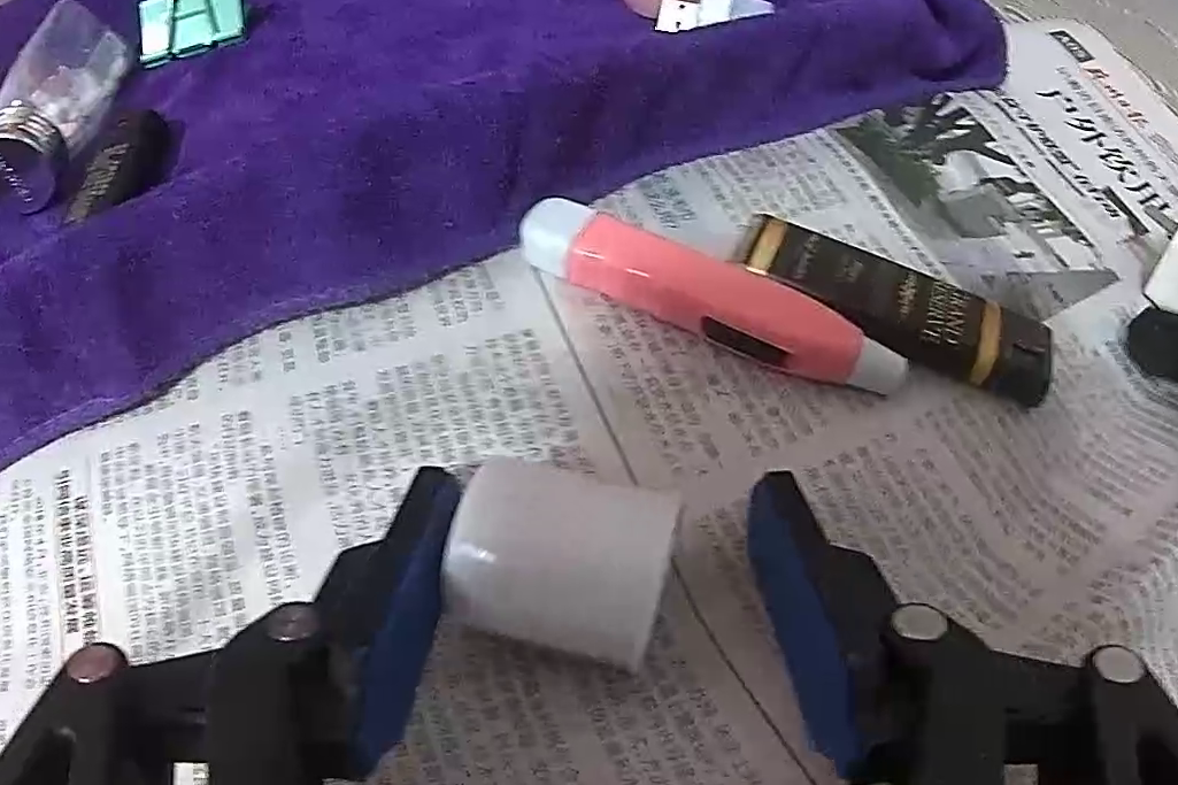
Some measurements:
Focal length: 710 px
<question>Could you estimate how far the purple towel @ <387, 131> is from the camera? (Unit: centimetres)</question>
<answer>Maybe 13.6 centimetres.</answer>
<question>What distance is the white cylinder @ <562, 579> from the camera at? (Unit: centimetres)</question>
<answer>It's 9.5 centimetres away.</answer>
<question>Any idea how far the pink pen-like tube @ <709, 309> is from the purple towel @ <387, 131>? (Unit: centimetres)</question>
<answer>That's roughly 7.5 centimetres.</answer>
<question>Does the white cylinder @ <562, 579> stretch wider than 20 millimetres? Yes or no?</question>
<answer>Yes</answer>
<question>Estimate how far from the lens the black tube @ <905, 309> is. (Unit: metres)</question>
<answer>It's roughly 0.145 metres from the lens.</answer>
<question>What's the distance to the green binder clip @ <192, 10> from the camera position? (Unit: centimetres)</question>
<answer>21.3 centimetres from the camera.</answer>
